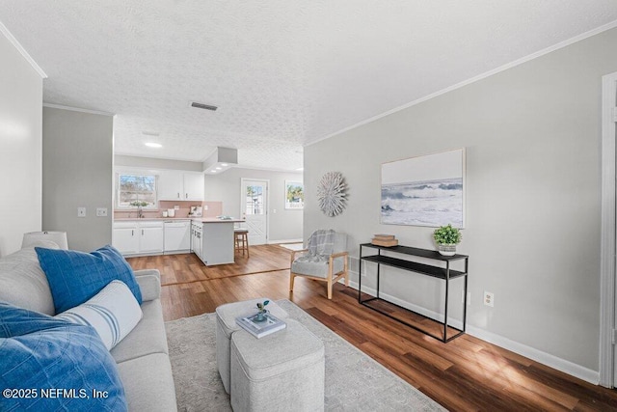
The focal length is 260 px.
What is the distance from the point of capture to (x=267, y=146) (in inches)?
212

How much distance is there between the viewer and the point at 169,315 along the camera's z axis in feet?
9.59

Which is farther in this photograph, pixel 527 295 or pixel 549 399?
pixel 527 295

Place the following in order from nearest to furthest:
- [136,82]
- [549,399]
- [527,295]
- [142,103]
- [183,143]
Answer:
[549,399], [527,295], [136,82], [142,103], [183,143]

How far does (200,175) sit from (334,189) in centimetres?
453

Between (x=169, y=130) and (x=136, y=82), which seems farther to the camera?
(x=169, y=130)

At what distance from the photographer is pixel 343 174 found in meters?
4.22

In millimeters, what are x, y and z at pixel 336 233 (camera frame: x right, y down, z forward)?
(442, 435, 4059)

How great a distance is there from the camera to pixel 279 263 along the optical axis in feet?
18.1

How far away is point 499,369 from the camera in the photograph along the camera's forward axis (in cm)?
203

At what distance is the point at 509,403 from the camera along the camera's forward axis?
1.69 metres

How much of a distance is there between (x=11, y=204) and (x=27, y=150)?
50cm

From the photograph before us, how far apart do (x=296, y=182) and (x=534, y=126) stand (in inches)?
280

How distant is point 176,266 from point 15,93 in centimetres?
382

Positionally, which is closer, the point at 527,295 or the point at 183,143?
the point at 527,295

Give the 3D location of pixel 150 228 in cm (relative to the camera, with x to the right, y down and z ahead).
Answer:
(-376, 53, 622)

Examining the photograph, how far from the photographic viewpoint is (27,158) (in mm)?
2236

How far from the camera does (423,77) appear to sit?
2518 mm

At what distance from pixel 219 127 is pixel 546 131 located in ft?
13.1

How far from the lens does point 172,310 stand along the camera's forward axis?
306cm

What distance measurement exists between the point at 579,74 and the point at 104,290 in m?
3.54

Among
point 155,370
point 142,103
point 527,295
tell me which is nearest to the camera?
point 155,370

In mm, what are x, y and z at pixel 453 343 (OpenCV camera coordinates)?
(1322, 1256, 2379)
